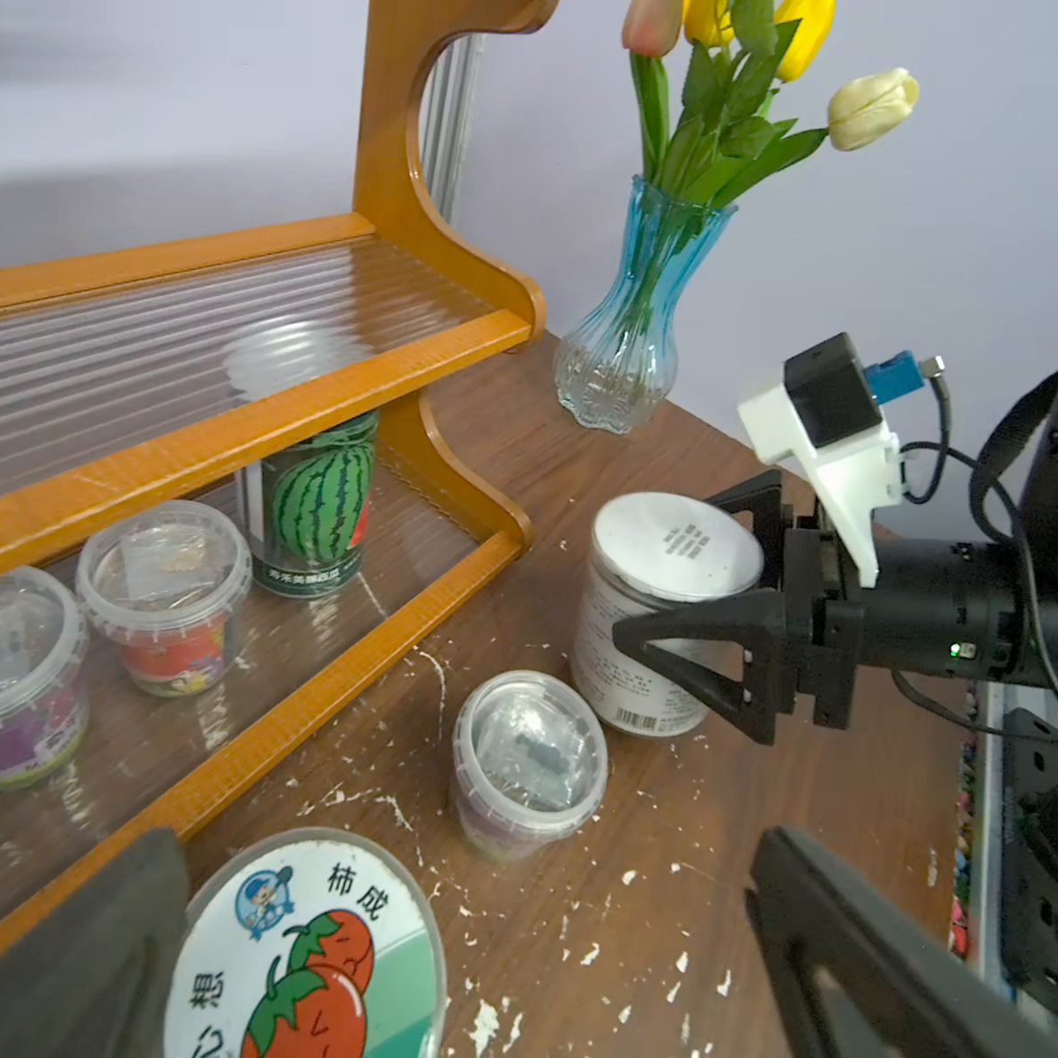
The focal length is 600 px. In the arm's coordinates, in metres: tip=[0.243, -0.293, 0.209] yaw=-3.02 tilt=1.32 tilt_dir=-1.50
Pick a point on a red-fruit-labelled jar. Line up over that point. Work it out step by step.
Red-fruit-labelled jar: at (314, 953)
Where the gripper would land: (384, 1026)
Offset right in the image ~ -0.022 m
Offset up in the image ~ 0.015 m
Image right, in the arm's axes = (cos(yaw), sin(yaw)) = (cos(-3.02), sin(-3.02)) = (-0.993, -0.121)
Image up, in the arm's axes = (-sin(yaw), cos(yaw)) = (0.121, -0.993)
Move = offset right * image right + offset up * image up = -0.022 * (-0.993, -0.121) + 0.015 * (0.121, -0.993) = (0.024, -0.012) m
Goal = tip + move = (0.243, -0.293) + (0.024, -0.012) = (0.267, -0.305) m
Distance to move = sqrt(0.024**2 + (-0.012)**2) = 0.027 m
Already lined up (within 0.02 m)? 0.027 >= 0.02, so no
